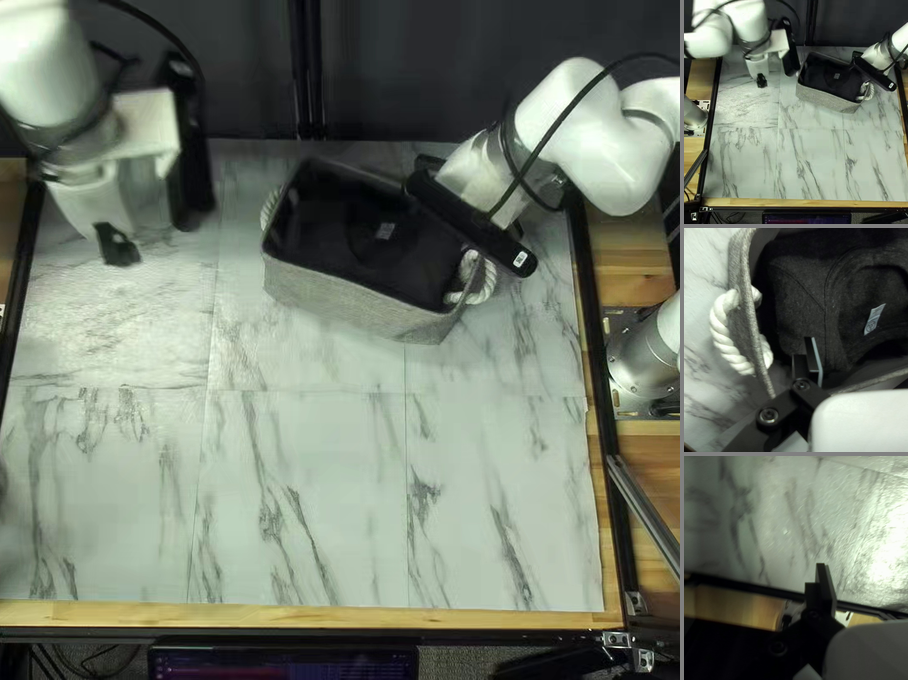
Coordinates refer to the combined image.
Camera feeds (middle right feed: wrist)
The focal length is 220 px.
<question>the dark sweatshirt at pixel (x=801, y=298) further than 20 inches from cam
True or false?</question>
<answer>false</answer>
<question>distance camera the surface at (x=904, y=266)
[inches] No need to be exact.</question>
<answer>10 inches</answer>
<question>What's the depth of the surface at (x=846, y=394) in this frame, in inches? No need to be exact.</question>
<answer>3 inches</answer>
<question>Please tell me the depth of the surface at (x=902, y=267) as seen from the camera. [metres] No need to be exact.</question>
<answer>0.25 metres</answer>
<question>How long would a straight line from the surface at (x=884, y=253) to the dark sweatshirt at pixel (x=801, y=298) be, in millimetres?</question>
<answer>118 millimetres</answer>
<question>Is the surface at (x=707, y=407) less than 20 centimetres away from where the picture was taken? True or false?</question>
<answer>false</answer>
